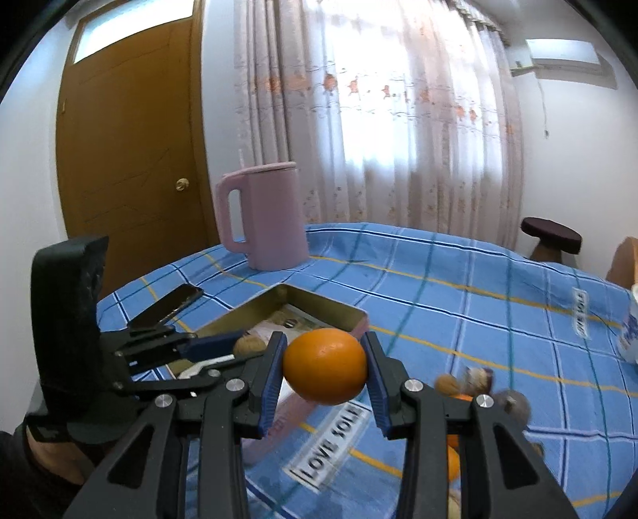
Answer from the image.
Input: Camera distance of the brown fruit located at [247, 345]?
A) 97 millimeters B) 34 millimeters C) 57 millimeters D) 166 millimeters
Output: D) 166 millimeters
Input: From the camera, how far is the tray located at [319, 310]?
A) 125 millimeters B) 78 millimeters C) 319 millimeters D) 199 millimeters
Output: C) 319 millimeters
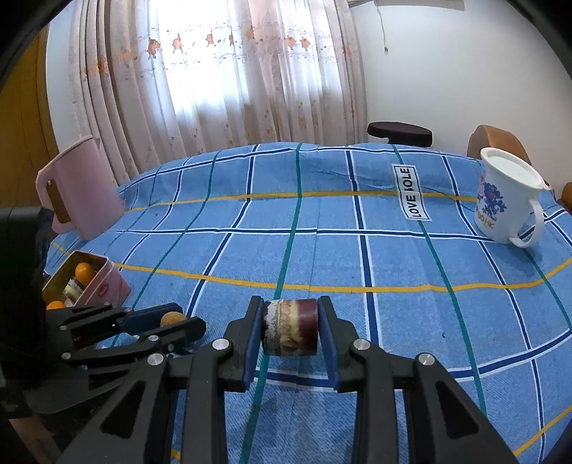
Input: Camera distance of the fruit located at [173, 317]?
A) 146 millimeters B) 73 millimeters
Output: A) 146 millimeters
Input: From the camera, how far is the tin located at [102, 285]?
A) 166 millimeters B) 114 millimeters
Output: A) 166 millimeters
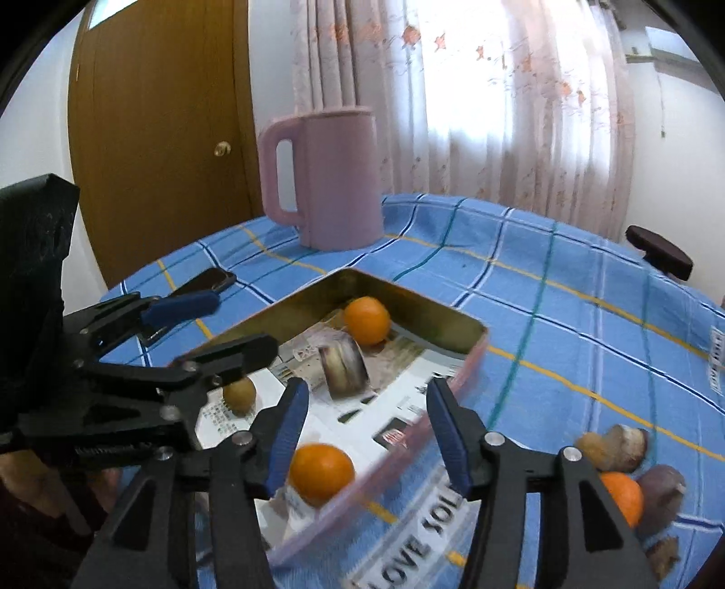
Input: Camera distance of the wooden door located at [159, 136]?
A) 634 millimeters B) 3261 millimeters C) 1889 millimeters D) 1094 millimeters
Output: A) 634 millimeters
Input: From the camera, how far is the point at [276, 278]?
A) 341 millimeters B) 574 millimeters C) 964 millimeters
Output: A) 341 millimeters
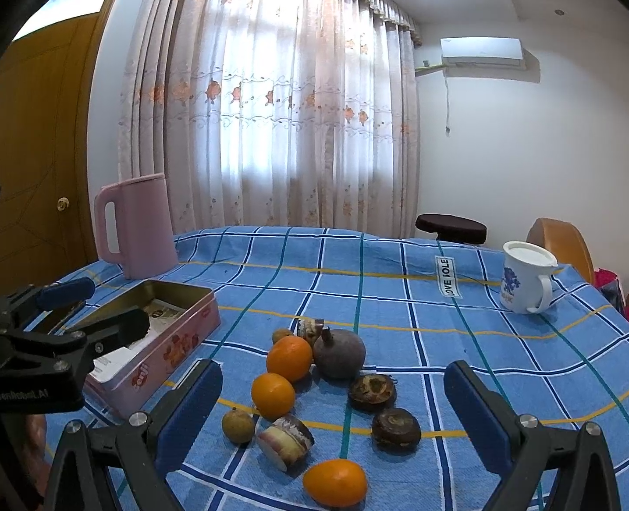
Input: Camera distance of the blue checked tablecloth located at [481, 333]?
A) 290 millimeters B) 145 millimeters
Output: A) 290 millimeters
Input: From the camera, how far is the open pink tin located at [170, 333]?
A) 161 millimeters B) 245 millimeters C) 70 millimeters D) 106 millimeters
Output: B) 245 millimeters
